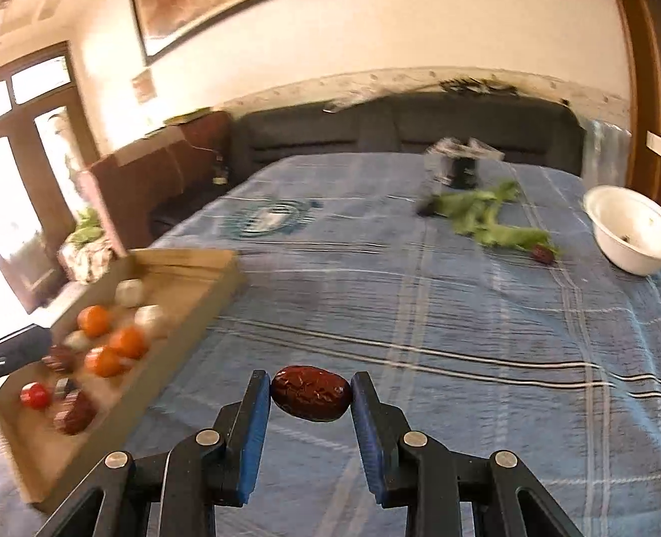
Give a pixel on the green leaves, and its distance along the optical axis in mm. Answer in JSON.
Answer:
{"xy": [487, 216], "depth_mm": 352}

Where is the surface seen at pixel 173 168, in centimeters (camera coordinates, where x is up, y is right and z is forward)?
(56.6, -83.5, 145.6)

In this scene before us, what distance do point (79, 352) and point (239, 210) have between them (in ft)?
1.11

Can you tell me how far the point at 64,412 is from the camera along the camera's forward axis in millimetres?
157

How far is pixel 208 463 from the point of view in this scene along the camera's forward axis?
0.06m

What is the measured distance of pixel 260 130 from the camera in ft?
4.99

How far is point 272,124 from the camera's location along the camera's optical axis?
147.9 centimetres

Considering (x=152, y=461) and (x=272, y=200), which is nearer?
(x=152, y=461)

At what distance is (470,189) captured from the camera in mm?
446

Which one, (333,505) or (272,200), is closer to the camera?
(333,505)

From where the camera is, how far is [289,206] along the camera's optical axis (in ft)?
1.57

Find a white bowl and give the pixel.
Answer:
(633, 236)

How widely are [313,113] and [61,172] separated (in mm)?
2810

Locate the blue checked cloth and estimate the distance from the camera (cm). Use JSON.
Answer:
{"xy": [462, 314], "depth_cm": 22.7}

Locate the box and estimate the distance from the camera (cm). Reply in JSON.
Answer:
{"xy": [191, 274], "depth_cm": 34.2}

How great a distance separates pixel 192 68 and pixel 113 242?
4.320 feet

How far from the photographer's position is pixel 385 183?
503 millimetres

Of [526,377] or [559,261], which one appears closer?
[526,377]

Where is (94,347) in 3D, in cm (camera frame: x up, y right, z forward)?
(-8.1, -26.0, 25.8)

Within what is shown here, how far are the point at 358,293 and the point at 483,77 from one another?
1.41 m

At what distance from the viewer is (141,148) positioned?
1.27 metres
